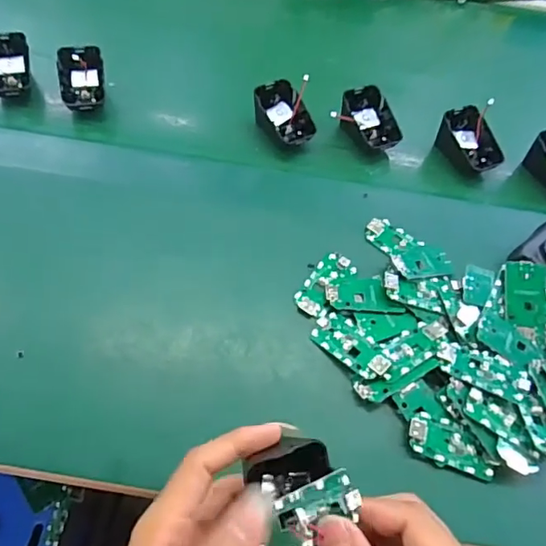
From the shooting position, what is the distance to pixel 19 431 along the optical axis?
0.35 metres

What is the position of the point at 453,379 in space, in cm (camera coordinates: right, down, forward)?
(13.1, 7.7, 38.0)

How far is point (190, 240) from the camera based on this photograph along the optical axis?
17.84 inches

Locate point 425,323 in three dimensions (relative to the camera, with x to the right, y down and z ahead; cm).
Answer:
(12.0, 4.0, 41.1)

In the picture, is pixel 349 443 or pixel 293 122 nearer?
pixel 349 443

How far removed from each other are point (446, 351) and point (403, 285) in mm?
62

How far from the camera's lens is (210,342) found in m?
0.39

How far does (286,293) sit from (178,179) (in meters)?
0.16

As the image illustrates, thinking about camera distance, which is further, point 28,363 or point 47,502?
point 47,502

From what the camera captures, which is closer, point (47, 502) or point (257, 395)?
point (257, 395)

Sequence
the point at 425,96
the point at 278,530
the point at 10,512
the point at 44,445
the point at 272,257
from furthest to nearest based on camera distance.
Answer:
the point at 425,96 > the point at 10,512 > the point at 272,257 > the point at 44,445 > the point at 278,530

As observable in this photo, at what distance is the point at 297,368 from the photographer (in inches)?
15.16

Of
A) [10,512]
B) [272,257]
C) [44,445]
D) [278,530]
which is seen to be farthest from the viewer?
[10,512]

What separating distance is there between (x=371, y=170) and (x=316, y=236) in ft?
0.38

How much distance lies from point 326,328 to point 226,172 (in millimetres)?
187

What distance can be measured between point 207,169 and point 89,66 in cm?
16.7

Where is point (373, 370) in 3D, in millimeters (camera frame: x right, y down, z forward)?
(74, 72, 381)

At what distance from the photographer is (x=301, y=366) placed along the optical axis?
0.39 metres

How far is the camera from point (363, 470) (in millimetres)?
369

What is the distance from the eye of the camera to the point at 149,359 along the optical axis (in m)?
0.38

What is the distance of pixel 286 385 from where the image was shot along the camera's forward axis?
0.38 metres

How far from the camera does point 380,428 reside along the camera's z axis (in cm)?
38.0

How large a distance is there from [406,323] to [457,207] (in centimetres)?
14.9
